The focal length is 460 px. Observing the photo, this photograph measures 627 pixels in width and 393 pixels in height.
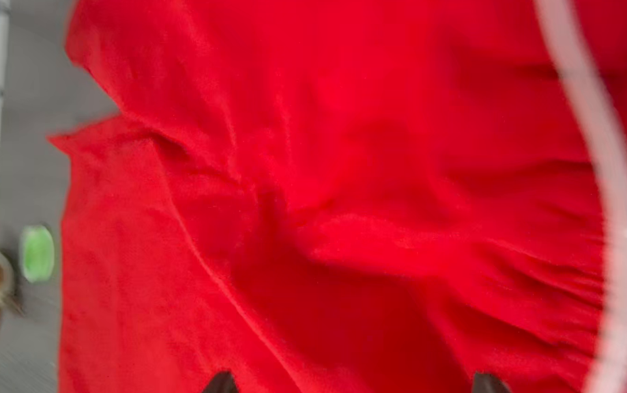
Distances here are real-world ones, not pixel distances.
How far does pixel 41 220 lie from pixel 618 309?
0.553m

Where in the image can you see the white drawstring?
(552, 3)

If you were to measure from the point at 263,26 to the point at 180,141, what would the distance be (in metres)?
0.102

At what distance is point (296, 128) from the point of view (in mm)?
272

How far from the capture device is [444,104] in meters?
0.208

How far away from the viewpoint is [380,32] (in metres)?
0.232

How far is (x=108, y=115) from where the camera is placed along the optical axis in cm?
43.8

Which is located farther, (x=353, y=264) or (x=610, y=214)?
(x=353, y=264)

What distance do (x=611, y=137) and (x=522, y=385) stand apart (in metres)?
0.100

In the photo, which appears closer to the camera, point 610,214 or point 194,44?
point 610,214

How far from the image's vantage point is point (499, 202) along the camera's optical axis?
19.3cm

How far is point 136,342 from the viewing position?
404 millimetres

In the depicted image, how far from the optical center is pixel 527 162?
0.610ft

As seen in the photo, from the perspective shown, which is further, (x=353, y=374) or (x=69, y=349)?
(x=69, y=349)

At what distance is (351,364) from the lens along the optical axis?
0.221 metres

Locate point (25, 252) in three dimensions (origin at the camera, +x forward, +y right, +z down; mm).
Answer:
(540, -306, 51)

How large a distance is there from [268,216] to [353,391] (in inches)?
4.29

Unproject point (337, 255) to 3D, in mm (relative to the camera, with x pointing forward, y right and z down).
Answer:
(251, 14, 28)
